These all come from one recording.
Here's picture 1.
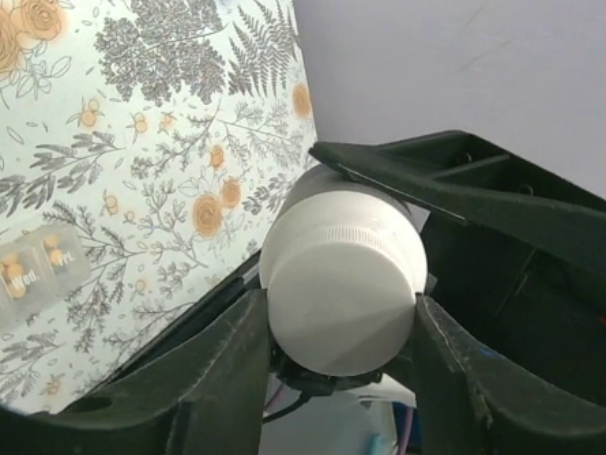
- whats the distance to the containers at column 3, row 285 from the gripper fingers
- 0.234 m
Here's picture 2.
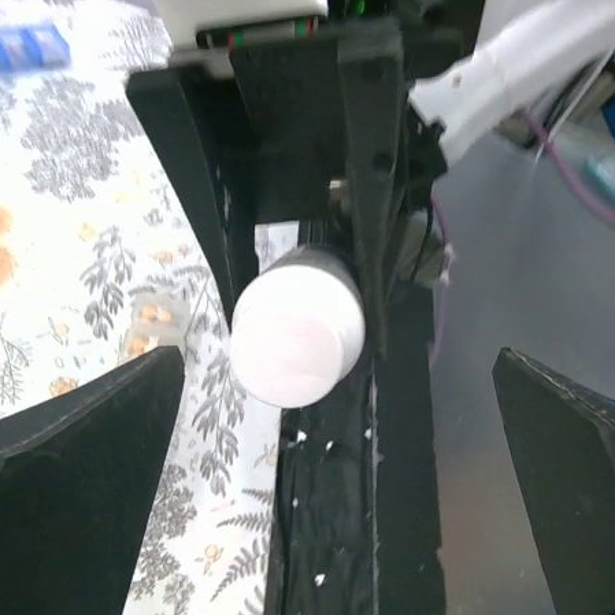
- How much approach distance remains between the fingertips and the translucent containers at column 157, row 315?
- 0.165 m
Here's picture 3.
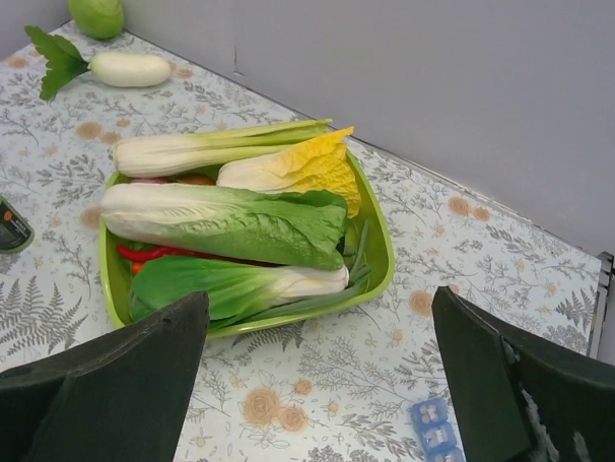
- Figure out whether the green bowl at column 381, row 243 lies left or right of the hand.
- right
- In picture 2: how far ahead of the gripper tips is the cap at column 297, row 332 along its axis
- 0.021 m
